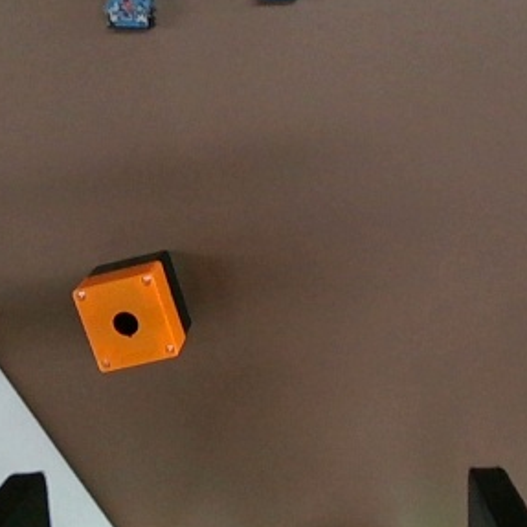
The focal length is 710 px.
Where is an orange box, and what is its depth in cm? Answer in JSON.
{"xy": [129, 302], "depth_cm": 59.9}
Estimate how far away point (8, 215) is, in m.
0.644
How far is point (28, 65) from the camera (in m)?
0.606
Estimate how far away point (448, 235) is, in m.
0.635
